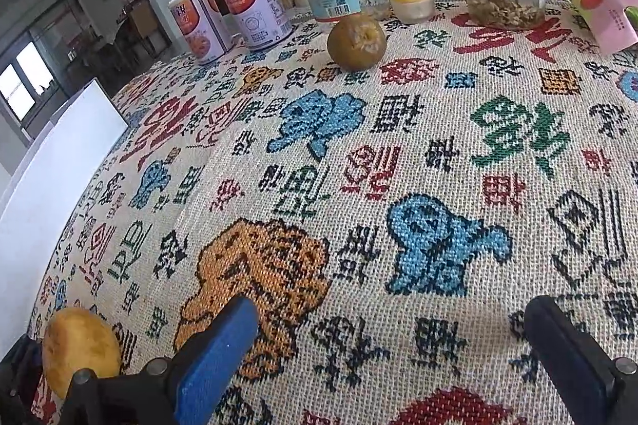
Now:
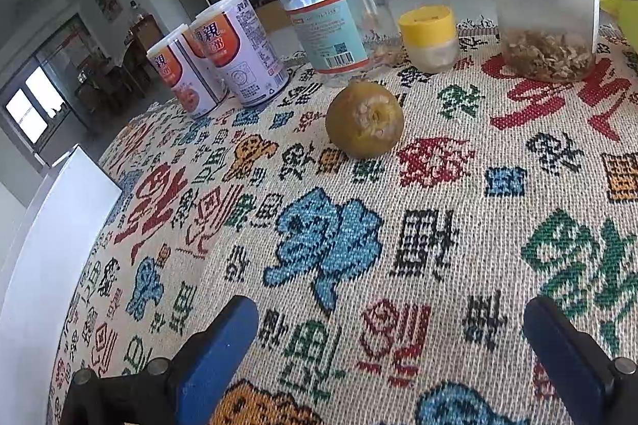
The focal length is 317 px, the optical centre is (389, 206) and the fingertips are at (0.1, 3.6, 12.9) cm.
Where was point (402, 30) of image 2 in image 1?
out of view
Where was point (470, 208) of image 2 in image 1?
[433, 94]
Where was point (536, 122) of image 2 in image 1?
[489, 50]
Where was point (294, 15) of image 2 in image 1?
out of view
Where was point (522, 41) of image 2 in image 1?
out of view
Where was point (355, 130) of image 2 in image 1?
[350, 43]
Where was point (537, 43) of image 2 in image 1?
[494, 0]
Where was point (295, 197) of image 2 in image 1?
[298, 97]
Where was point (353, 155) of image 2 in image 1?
[346, 69]
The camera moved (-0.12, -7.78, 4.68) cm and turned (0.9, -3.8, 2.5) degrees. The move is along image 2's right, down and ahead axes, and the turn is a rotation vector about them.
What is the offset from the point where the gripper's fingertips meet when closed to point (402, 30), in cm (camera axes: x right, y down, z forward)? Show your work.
Match in image 1: out of view, so can't triangulate
Estimated depth ≈ 23.0 cm
Right of the camera ≈ 1.1 cm
Down from the camera ≈ -14.5 cm
From the fingertips = (right, down, depth) - fingertips = (1.1, -14.5, 23.0) - (0.1, 3.6, 12.9) = (1.0, -18.1, 10.1) cm
Would closing now pinch that exact spot? no
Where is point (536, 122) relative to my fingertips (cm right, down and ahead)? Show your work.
Match in image 1: (489, 50)
Lens distortion: too large to triangulate
Estimated depth ≈ 18.4 cm
Right of the camera ≈ 9.5 cm
Down from the camera ≈ -5.5 cm
From the fingertips = (right, down, depth) - fingertips = (9.5, -5.5, 18.4) - (0.1, 3.6, 12.9) = (9.4, -9.1, 5.5) cm
Would closing now pinch that exact spot? no
